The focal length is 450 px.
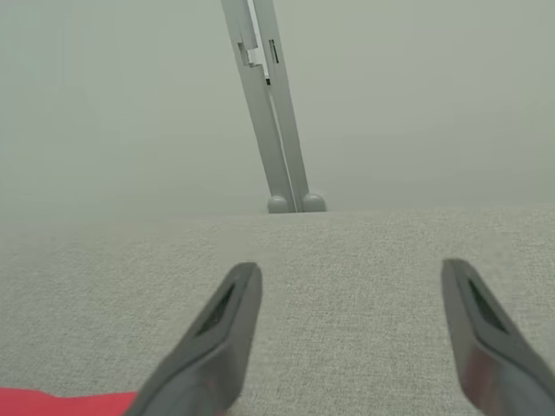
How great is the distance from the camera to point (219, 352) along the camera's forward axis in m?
0.085

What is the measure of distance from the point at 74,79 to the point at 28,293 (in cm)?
53.3

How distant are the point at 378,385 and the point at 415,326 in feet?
0.174

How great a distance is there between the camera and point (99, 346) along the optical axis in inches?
13.26

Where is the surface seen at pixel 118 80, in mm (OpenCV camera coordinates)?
(-272, -219, 832)

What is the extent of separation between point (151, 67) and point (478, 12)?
1.725ft

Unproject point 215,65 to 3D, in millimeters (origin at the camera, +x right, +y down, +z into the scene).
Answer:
(-98, -232, 773)

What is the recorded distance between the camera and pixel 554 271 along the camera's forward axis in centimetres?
30.4

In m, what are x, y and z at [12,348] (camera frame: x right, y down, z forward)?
(-0.200, 0.107, 0.359)

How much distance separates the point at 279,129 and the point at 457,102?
0.298 meters

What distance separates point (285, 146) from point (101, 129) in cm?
34.8

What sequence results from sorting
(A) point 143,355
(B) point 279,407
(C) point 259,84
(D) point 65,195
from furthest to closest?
(D) point 65,195 > (C) point 259,84 > (A) point 143,355 > (B) point 279,407

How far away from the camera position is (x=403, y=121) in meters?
0.722

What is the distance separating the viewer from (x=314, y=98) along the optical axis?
0.752 m

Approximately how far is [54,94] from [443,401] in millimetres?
865

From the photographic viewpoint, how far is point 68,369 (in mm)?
323

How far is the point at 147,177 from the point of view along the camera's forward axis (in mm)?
907

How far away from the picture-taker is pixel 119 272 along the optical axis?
0.433m

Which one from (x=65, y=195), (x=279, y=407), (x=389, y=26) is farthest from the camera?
(x=65, y=195)

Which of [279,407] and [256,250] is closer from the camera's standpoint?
[279,407]

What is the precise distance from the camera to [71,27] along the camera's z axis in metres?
0.806

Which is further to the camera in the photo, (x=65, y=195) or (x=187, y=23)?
(x=65, y=195)

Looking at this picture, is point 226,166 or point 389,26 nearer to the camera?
point 389,26
